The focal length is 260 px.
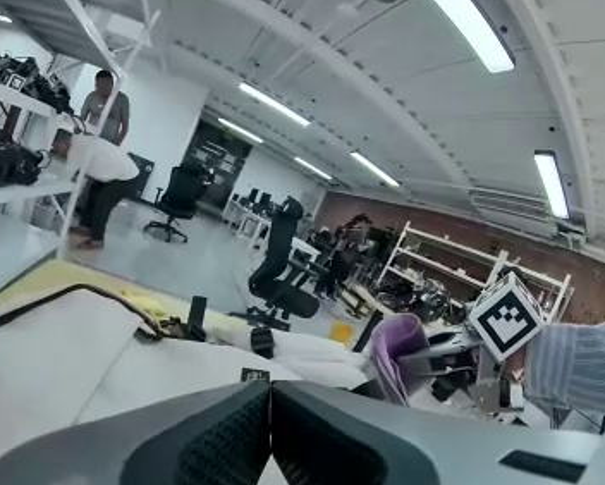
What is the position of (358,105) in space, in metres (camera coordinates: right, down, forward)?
(0.831, -1.955, 3.540)

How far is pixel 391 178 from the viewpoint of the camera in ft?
16.624

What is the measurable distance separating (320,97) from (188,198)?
2.541 meters

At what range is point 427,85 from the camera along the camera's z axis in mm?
2514

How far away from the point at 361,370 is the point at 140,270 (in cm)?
235.4

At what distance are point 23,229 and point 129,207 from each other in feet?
9.495

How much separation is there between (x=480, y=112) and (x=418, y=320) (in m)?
3.155

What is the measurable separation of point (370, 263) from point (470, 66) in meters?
3.572

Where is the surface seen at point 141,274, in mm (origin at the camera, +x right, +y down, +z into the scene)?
(-1427, 278, 2042)

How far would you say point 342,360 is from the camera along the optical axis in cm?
31.5

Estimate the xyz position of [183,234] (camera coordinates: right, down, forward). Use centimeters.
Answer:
(-178.3, -12.9, 364.4)

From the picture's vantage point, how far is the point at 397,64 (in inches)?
95.20

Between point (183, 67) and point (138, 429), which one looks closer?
point (138, 429)

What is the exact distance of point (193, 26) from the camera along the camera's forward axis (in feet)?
9.287

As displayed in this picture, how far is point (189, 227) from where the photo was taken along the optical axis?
438.3 centimetres

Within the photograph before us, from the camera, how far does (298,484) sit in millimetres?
77

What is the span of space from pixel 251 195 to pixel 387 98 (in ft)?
9.333

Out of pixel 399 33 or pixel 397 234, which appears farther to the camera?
pixel 397 234

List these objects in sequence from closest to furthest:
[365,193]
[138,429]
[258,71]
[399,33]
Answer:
[138,429] < [399,33] < [258,71] < [365,193]

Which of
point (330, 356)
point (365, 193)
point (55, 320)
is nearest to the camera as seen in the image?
point (55, 320)

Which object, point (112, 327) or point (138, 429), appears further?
point (112, 327)

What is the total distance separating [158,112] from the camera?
4.330 m

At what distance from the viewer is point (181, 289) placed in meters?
2.190
